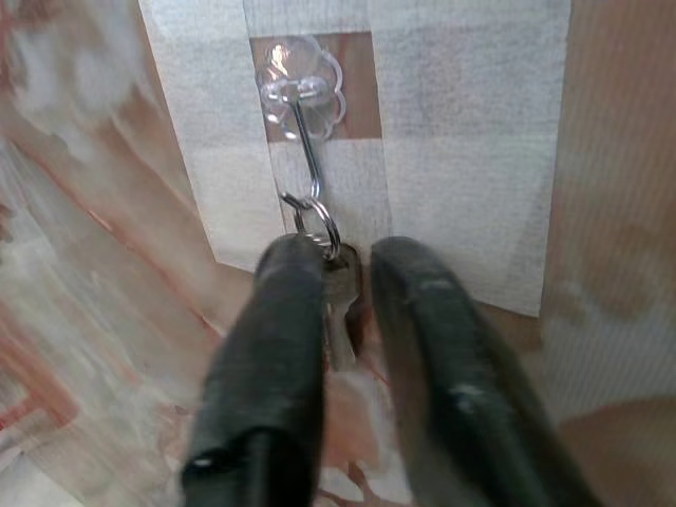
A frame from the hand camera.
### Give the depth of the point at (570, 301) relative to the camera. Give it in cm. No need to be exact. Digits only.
9

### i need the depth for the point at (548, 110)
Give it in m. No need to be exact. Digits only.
0.07

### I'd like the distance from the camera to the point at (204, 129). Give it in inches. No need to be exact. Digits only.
5

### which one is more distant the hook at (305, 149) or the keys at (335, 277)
keys

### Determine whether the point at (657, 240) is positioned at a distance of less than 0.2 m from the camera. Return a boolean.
true

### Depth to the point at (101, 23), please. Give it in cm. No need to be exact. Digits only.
12

